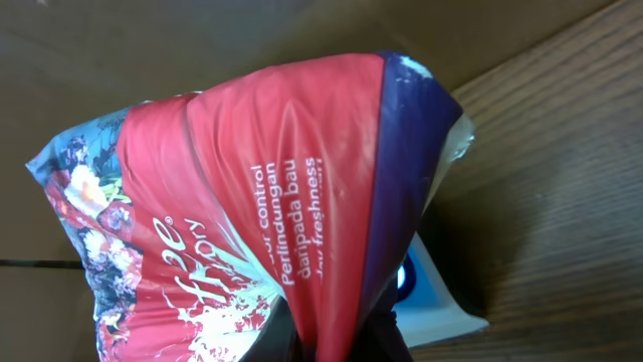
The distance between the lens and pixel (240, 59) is 0.177 metres.
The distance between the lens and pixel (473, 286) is 0.200 metres.
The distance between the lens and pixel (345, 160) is 0.068 metres.
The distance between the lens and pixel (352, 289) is 0.066 metres.
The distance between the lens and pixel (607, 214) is 0.165 metres.
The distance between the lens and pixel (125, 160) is 0.091 metres.
